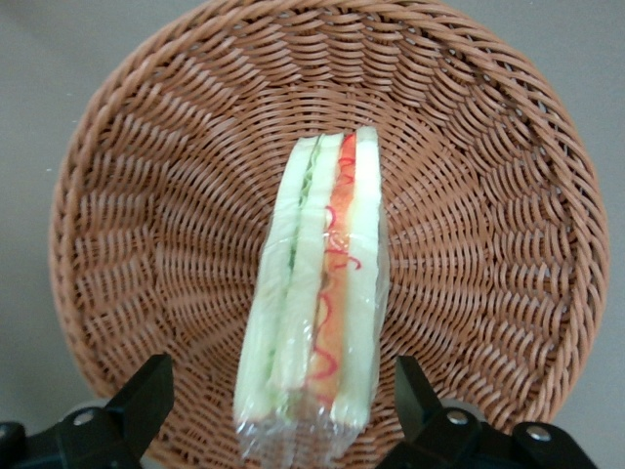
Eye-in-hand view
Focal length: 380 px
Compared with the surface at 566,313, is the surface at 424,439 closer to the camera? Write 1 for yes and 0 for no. 1
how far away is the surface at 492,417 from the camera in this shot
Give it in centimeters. 21.0 cm.
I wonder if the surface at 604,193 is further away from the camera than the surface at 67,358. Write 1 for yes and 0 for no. 0
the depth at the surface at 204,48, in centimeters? 19.2 cm.
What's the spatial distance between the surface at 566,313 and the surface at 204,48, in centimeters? 22.9 cm.
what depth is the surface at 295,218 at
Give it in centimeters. 16.3 cm.
